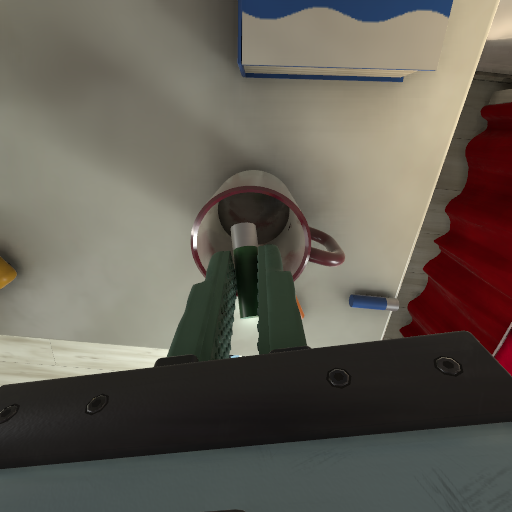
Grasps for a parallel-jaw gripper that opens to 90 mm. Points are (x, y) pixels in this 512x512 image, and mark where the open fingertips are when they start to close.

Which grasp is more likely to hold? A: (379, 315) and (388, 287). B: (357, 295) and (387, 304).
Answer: A

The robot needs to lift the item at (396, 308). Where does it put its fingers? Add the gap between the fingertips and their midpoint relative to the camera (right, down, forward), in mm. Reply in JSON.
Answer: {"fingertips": [[368, 314], [376, 286]], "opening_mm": 36, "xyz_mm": [127, 49, 312]}

